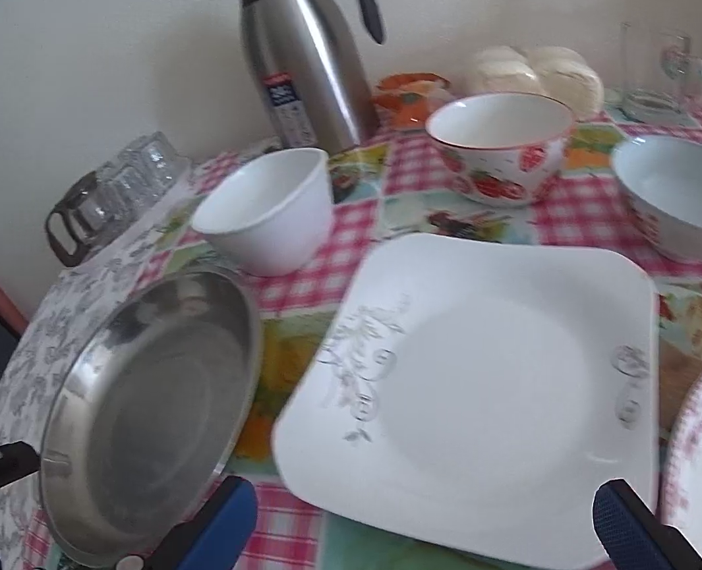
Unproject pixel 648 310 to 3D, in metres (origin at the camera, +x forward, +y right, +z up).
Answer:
(0.158, 0.143, -0.006)

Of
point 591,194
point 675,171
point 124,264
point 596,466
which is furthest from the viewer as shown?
point 124,264

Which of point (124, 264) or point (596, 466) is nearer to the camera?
point (596, 466)

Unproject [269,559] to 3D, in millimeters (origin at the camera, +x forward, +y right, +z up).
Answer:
(164, -46, -130)

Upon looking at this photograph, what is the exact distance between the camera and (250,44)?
0.40 meters

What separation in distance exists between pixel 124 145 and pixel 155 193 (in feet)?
0.77

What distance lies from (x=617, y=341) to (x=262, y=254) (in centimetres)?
24.0

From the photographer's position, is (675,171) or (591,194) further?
(591,194)

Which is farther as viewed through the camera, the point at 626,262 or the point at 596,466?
the point at 626,262

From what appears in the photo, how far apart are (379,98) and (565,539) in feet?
1.62

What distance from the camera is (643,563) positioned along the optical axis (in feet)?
0.17

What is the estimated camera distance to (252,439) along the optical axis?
221 millimetres

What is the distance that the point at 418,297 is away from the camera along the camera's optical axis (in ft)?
0.77

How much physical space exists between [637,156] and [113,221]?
67.5 centimetres

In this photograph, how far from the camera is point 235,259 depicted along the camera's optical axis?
31.5cm

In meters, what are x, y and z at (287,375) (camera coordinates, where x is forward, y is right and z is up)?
(0.246, -0.040, -0.055)

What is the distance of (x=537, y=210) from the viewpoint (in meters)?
0.28

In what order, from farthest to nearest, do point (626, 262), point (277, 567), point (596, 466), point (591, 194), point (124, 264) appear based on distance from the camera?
point (124, 264) > point (591, 194) > point (626, 262) > point (277, 567) > point (596, 466)

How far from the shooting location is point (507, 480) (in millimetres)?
150

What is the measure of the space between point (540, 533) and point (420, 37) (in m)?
0.59

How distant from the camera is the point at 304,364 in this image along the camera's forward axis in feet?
0.81

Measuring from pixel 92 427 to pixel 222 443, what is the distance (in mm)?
161

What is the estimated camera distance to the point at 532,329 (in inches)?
7.87
